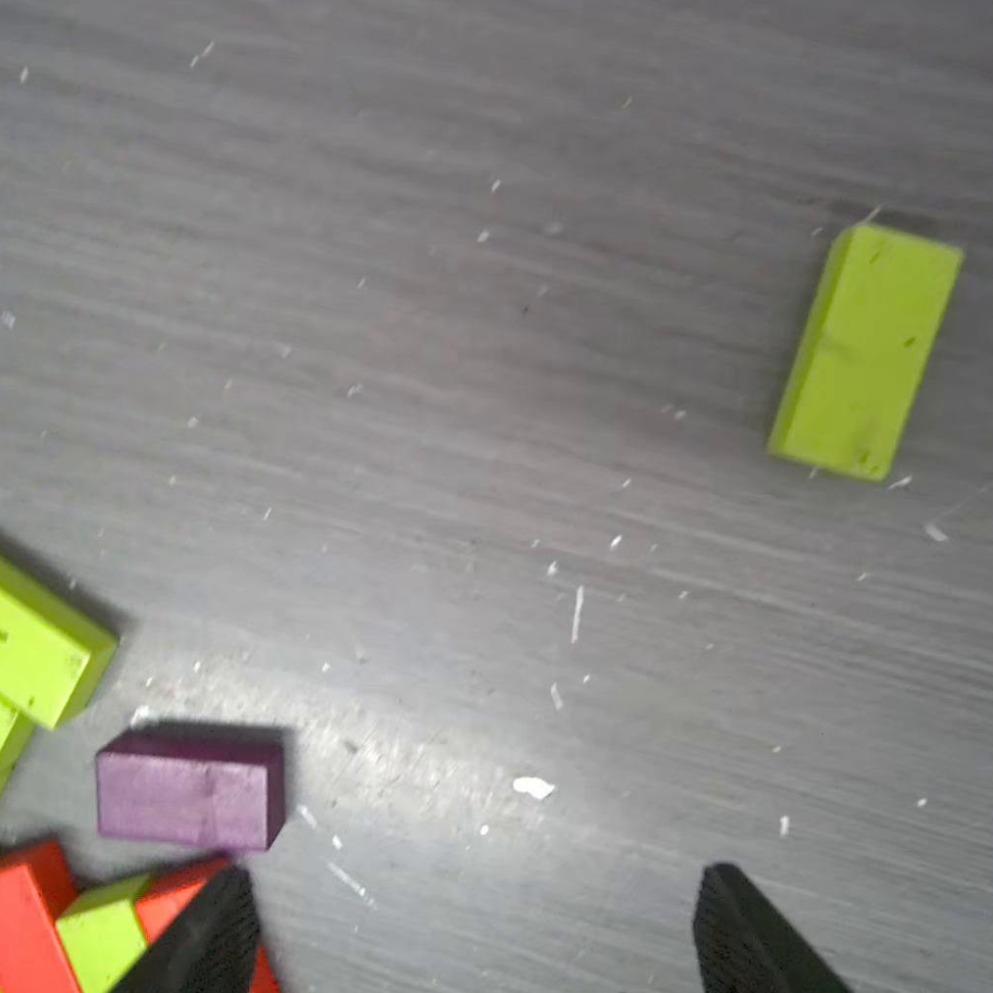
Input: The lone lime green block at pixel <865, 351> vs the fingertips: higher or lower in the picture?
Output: higher
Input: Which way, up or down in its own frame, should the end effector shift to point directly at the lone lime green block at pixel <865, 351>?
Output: up
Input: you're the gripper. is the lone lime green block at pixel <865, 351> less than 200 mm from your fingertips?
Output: yes
